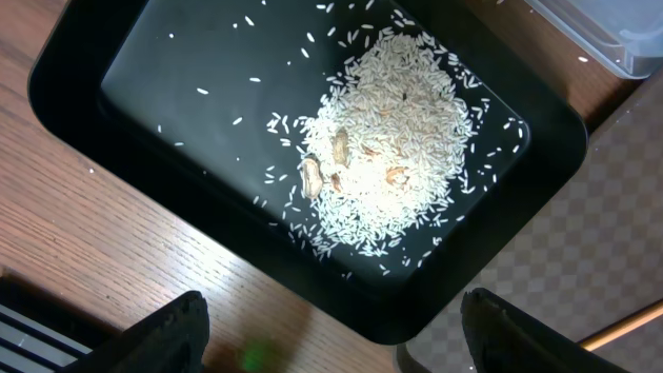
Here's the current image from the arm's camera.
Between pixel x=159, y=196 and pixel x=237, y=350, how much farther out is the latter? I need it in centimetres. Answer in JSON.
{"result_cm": 8.0}
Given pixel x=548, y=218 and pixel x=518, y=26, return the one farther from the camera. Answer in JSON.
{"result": "pixel x=548, y=218"}
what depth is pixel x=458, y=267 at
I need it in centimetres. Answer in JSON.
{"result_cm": 23.5}
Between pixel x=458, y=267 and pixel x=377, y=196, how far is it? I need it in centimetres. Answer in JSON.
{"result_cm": 7.4}
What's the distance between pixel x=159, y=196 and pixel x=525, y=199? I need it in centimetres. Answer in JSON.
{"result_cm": 22.7}
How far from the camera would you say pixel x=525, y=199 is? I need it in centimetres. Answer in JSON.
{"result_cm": 22.0}
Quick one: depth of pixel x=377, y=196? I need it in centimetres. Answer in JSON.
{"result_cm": 23.6}
